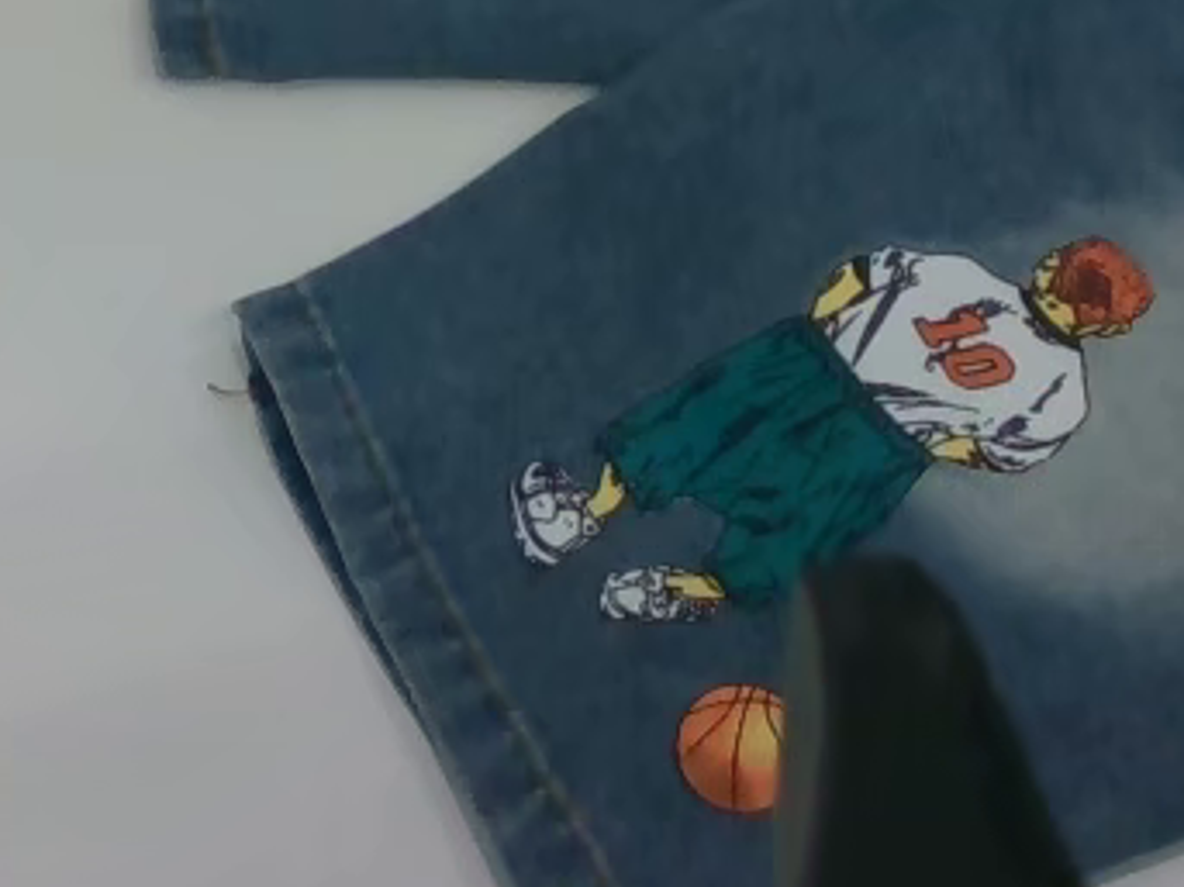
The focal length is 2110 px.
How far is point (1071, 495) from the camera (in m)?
0.479
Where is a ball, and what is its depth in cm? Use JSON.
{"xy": [736, 729], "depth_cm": 44.9}
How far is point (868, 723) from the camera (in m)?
0.103
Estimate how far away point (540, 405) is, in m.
0.502
